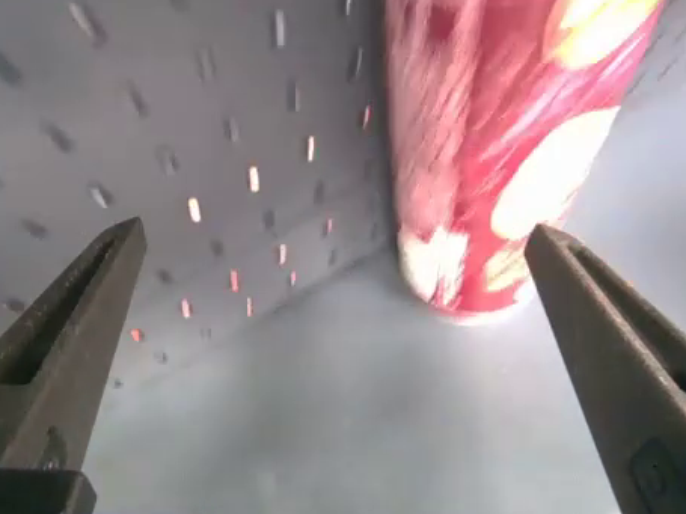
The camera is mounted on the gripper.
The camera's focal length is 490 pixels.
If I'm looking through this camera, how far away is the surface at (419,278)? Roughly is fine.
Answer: 9 in
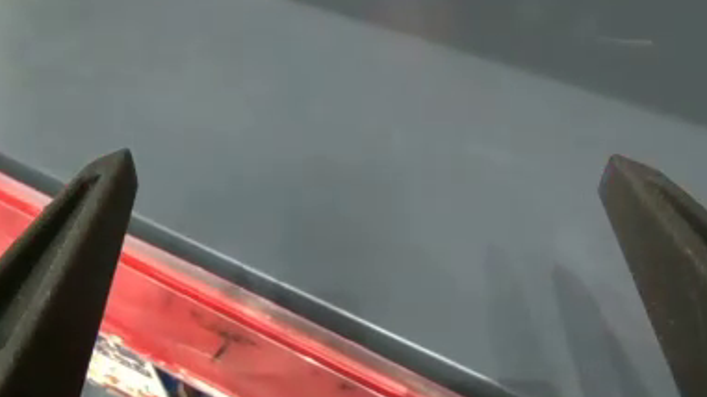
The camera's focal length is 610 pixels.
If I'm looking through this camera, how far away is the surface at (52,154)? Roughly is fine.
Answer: 9 in
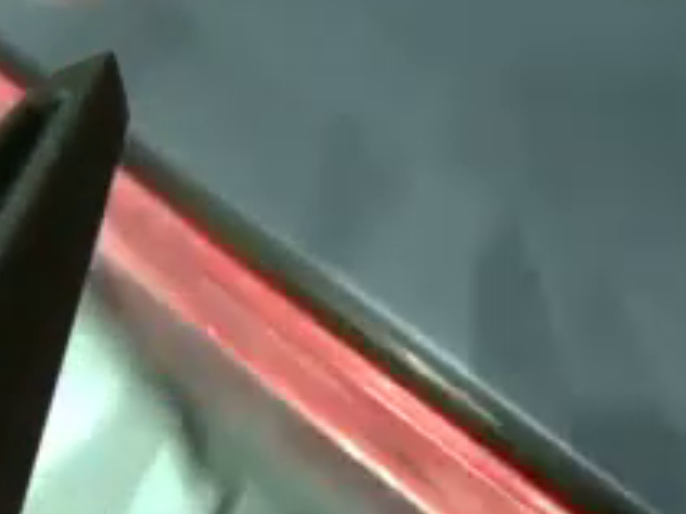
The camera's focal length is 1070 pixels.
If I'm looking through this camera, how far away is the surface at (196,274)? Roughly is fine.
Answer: 12 in
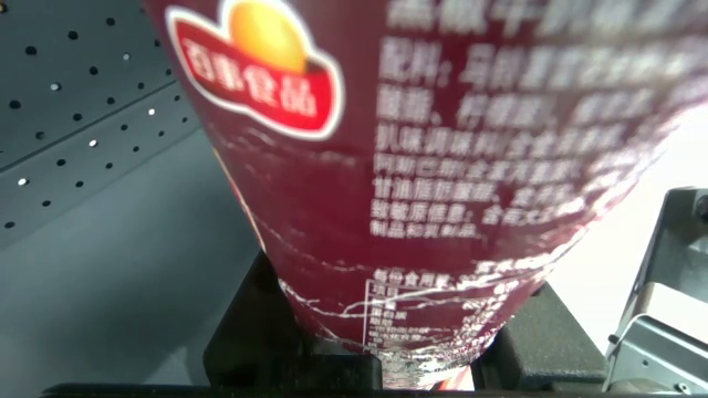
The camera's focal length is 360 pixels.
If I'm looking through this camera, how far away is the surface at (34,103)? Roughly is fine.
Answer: 9 in
